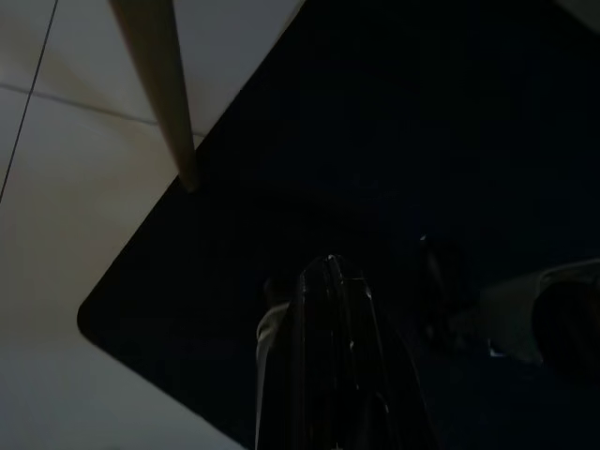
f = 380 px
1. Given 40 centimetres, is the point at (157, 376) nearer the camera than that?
nope
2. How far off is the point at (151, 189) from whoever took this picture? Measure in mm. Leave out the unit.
642
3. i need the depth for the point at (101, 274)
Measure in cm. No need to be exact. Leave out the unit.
63
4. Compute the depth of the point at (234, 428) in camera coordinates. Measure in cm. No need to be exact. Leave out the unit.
63
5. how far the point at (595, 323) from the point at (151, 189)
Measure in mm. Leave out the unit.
624
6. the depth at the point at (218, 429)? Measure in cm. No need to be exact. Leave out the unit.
63
